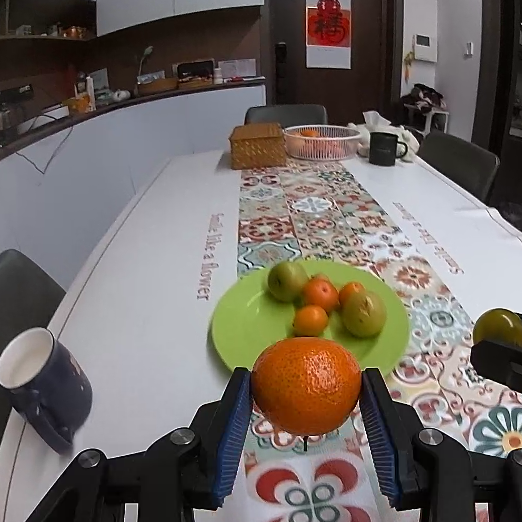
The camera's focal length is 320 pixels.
Prompt: To widen the gap between the orange at x=304, y=381 and the black mug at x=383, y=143 by moving only the black mug, should it be shoved left or right in the image?
Response: Right

Prompt: After swapping the positions of the black mug and the orange at x=304, y=381 in an editor, which side of the black mug is the orange at x=304, y=381 on, right or left?
Response: Right

Prompt: In a depth map where nearer surfaces are rendered brighter, which of the black mug or the orange at x=304, y=381 would appear darker?
Response: The black mug

Prompt: Suppose a laser rangefinder on the camera measures both. Which reflection returns later, the black mug or the orange at x=304, y=381?
Response: The black mug

